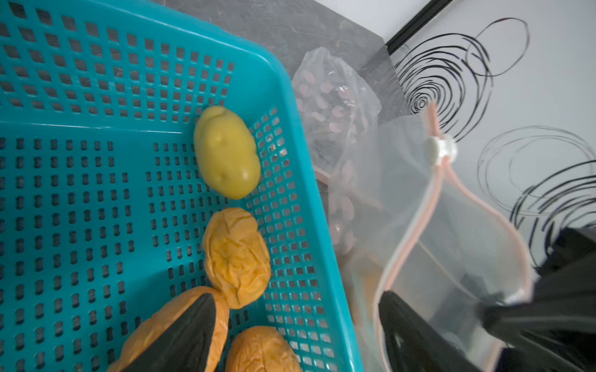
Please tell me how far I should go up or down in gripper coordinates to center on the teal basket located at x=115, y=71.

Shift 3.6 in up.

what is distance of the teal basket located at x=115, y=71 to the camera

About 6.5 in.

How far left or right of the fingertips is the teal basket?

Roughly 5.7 in left.

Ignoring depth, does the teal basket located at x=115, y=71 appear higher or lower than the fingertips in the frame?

The teal basket located at x=115, y=71 is higher in the frame.

